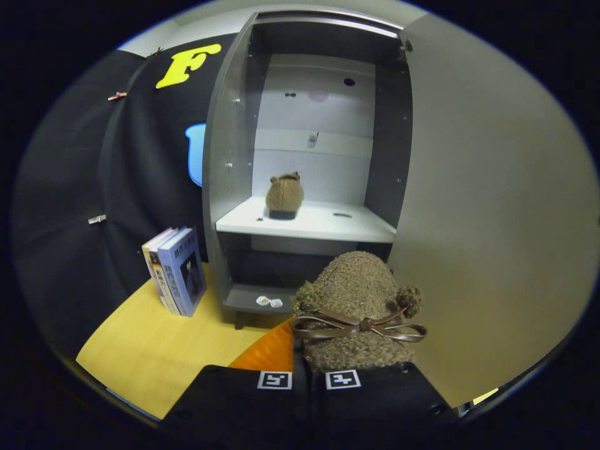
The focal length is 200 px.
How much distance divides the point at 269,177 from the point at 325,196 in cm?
17.4

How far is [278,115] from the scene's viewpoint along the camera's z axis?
0.502 metres

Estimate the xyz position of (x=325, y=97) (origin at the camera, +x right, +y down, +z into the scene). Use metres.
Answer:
(0.066, -0.422, 0.476)

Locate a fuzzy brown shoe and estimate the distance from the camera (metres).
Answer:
(355, 310), 0.111 metres

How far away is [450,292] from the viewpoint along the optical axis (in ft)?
0.631

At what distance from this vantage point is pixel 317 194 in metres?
0.590

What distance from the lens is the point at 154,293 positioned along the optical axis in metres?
0.509

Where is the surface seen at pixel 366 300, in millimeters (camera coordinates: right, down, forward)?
(42, 56, 118)

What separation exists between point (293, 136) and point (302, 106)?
110mm

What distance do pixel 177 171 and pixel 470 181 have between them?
770 mm

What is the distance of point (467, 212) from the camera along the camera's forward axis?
0.586 ft

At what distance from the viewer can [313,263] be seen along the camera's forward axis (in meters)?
0.588

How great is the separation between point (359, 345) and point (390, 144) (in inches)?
17.94

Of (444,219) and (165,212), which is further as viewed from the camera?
(165,212)

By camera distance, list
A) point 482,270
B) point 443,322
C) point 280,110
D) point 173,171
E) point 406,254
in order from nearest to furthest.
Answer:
1. point 482,270
2. point 443,322
3. point 406,254
4. point 280,110
5. point 173,171

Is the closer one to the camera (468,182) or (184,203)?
(468,182)

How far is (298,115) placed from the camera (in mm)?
501

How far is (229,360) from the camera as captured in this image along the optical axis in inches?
13.31
